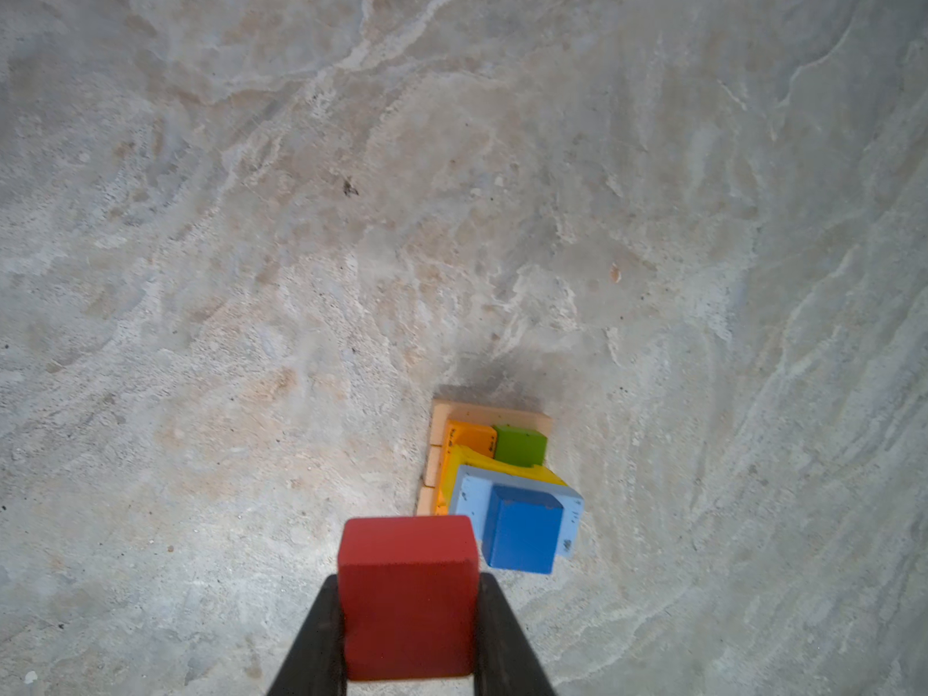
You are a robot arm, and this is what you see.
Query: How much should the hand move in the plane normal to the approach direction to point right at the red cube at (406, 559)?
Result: Left 0 cm, up 2 cm.
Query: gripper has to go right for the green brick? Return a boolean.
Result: True
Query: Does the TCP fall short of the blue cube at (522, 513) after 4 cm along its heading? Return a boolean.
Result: True
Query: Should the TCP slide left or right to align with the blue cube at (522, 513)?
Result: Right.
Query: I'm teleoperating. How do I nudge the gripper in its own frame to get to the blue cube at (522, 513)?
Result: Right 5 cm, down 4 cm, forward 6 cm.
